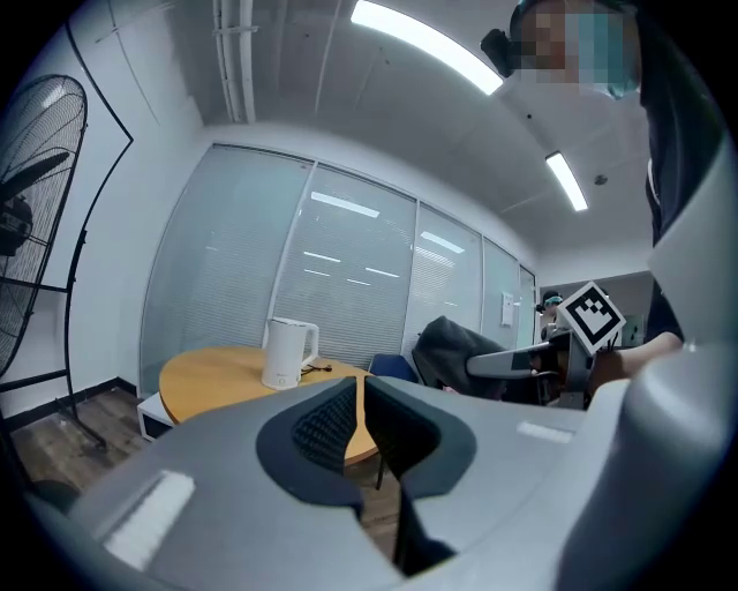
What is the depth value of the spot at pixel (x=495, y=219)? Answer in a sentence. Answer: The distance between the lens and the spot at pixel (x=495, y=219) is 2.30 metres.
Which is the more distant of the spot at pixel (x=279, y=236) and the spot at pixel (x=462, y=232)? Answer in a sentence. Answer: Between the spot at pixel (x=279, y=236) and the spot at pixel (x=462, y=232), the greater distance from the camera belongs to the spot at pixel (x=462, y=232).
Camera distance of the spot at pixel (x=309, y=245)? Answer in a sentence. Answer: In this image, the depth of the spot at pixel (x=309, y=245) is roughly 1.29 metres.
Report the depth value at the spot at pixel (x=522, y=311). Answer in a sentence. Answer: The spot at pixel (x=522, y=311) has a depth from the camera of 2.42 metres.
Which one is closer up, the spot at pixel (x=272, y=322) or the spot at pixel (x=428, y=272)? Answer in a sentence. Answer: In the depth comparison of the spot at pixel (x=272, y=322) and the spot at pixel (x=428, y=272), the closer one is the spot at pixel (x=272, y=322).
